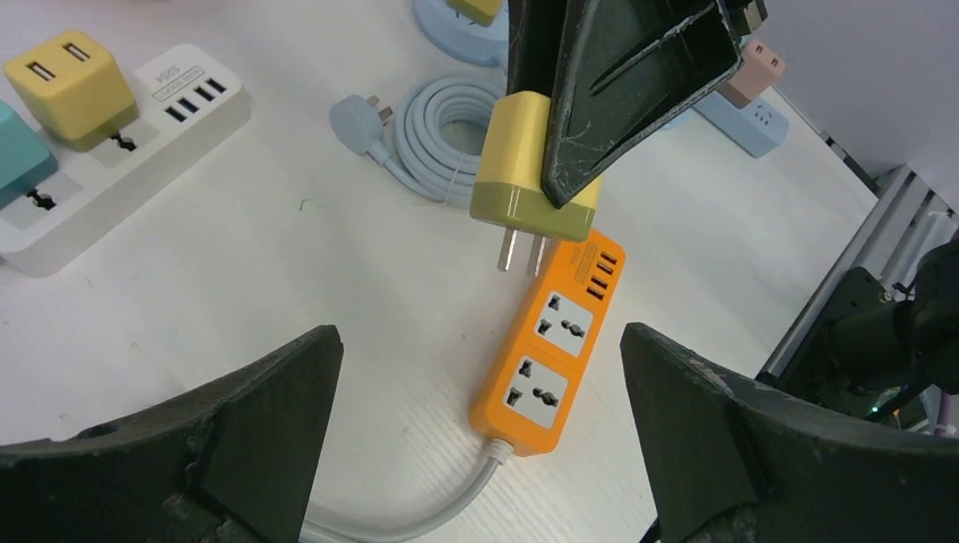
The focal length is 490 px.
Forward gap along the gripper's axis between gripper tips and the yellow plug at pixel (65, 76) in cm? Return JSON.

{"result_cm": 13.7}

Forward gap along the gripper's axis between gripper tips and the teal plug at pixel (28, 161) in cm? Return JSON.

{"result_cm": 11.2}

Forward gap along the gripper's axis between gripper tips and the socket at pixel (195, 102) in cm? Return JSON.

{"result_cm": 18.5}

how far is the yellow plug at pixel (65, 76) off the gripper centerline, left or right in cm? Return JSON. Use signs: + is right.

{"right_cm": -19.6}

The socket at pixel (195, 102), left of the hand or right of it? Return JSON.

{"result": "left"}

